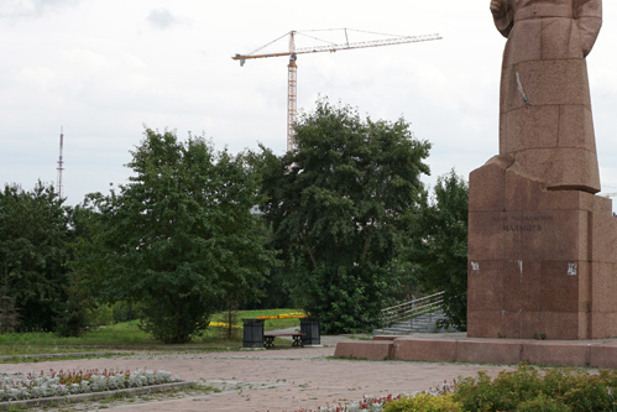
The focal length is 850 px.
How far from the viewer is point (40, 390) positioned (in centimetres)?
1023

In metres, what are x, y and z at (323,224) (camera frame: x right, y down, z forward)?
(0.53, 0.64, 29.42)

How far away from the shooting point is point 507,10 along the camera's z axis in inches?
667

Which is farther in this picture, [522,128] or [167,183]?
[167,183]

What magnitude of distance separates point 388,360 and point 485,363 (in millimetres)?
2138

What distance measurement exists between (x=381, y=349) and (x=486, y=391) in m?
8.99

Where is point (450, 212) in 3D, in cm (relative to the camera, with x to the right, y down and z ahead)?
(442, 19, 2618)

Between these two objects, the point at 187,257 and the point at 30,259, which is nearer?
the point at 187,257

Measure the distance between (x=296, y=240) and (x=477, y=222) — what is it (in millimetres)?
15362

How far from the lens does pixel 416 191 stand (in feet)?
99.3

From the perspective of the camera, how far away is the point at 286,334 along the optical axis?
24.2 m

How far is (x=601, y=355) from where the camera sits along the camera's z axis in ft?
44.8

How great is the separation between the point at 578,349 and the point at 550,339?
1344mm

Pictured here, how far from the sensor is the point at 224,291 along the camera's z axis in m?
22.1

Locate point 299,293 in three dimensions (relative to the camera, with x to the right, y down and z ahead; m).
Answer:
(-0.28, 3.00, 29.20)

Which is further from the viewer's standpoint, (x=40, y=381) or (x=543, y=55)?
(x=543, y=55)

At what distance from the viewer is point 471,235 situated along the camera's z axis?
16.4 meters

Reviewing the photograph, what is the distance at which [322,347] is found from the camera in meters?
21.7

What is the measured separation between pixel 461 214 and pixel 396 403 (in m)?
19.7

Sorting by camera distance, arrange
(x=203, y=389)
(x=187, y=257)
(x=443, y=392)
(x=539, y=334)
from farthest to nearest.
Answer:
(x=187, y=257), (x=539, y=334), (x=203, y=389), (x=443, y=392)

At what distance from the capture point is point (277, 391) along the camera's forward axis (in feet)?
36.0

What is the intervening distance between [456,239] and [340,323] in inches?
210

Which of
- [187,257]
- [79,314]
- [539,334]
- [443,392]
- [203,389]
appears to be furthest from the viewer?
[79,314]
